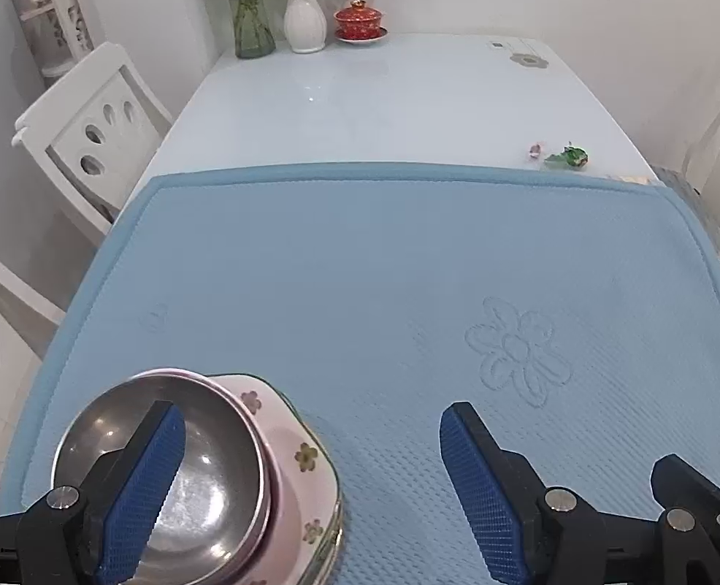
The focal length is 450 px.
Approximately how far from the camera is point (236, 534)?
184 mm

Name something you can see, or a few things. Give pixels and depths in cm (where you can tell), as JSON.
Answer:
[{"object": "blue mat", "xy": [387, 301], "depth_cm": 41.3}, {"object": "steel bowl", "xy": [190, 465]}, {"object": "worktop", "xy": [387, 97], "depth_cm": 69.7}, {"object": "pink floral plate", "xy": [299, 462], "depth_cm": 28.2}]

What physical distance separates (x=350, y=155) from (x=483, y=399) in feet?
1.230

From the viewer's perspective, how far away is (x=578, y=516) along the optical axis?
7.2 cm

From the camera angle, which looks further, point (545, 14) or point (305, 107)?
point (545, 14)

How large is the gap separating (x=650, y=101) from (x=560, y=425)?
1138 millimetres

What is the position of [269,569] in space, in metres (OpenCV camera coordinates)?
(-0.051, 0.173, 0.237)

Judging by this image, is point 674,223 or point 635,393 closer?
point 635,393

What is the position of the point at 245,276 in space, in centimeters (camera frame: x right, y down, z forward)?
(-11.4, -1.6, 44.0)

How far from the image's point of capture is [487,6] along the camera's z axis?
2.841ft

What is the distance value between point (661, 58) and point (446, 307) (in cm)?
109.7

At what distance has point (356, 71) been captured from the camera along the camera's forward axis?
0.780 metres

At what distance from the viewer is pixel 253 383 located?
308 millimetres

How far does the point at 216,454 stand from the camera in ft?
0.708

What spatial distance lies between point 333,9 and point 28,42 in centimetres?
82.6

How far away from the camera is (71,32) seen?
0.681 metres

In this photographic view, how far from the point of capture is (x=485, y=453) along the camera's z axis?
0.311 ft

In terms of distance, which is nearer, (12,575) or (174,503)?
(12,575)
